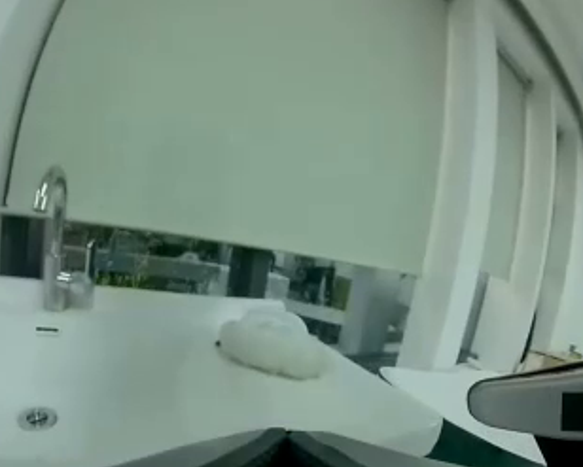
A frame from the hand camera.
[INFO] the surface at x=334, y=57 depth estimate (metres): 0.982
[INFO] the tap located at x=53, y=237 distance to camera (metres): 0.430
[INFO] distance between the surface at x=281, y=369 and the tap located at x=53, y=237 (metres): 0.466
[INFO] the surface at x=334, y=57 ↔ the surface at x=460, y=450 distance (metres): 1.235
